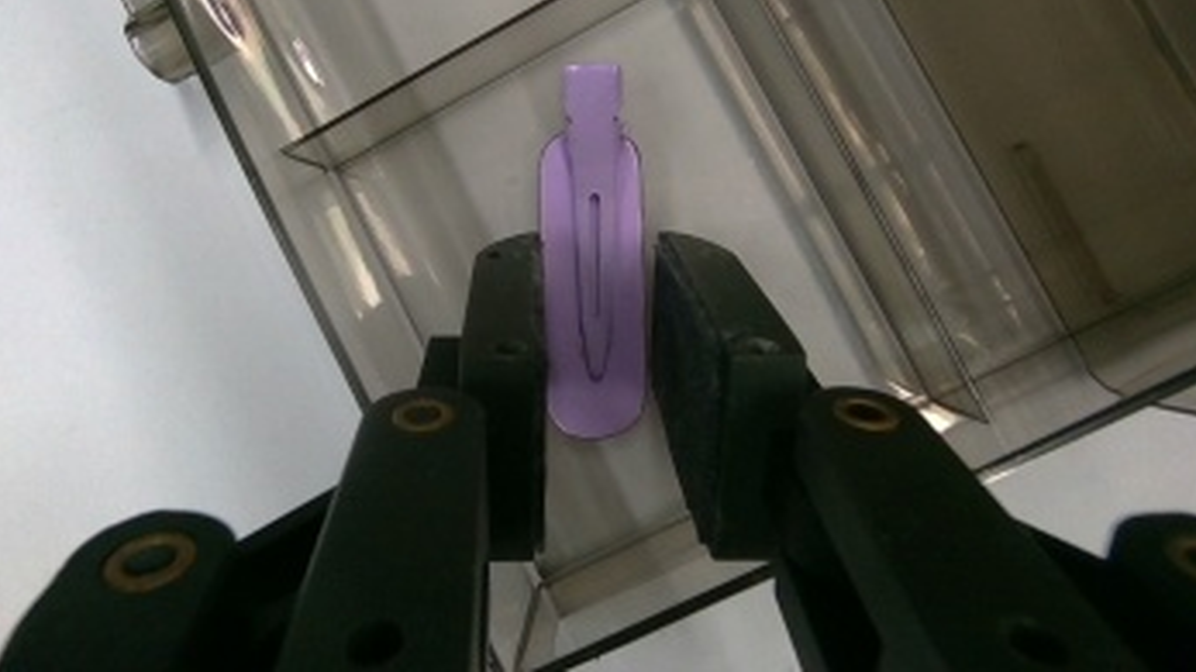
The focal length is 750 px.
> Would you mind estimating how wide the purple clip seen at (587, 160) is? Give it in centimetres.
1 centimetre
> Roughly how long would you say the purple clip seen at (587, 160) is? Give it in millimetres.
44 millimetres
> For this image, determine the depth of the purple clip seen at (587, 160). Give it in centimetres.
9 centimetres
